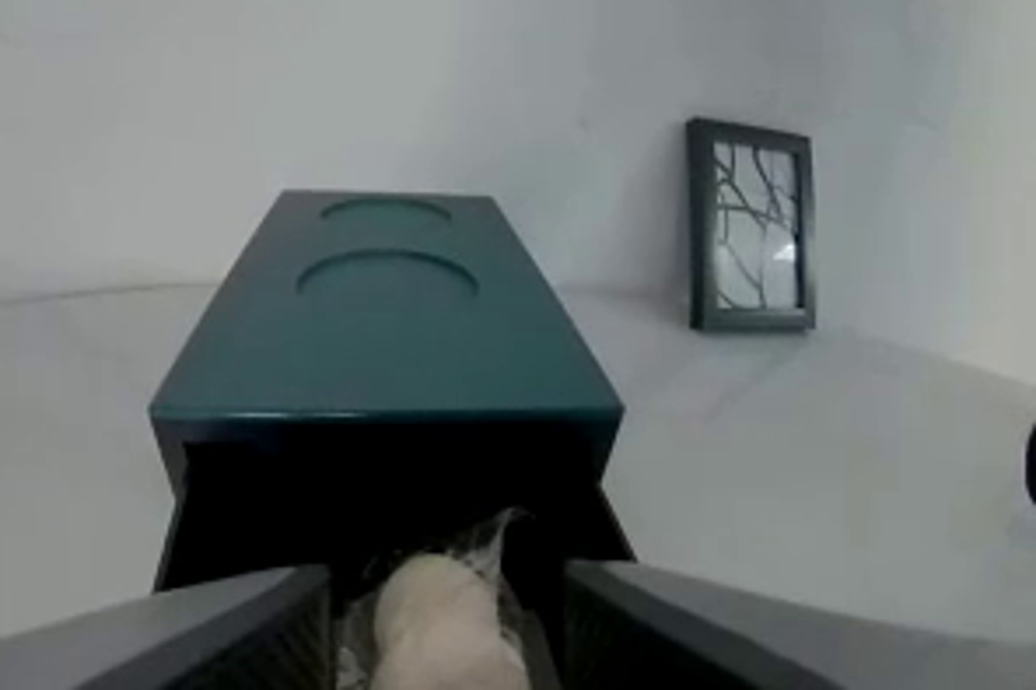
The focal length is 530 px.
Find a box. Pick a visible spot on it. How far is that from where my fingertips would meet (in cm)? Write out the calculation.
Where the fingertips would meet: pixel (486, 555), depth ~ 11.0 cm
Box: pixel (383, 337), depth ~ 19.3 cm
Forward = object depth - fingertip depth = 19.3 - 11.0 = 8.3 cm
Right of the fingertips ~ -3.3 cm
Down from the fingertips ~ -4.4 cm
Distance = sqrt(forward**2 + right**2 + down**2) = sqrt(8.3**2 + (-3.3)**2 + (-4.4)**2) = 10.0 cm
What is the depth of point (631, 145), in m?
0.362
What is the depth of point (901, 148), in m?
0.383
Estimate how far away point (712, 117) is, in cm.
35.7
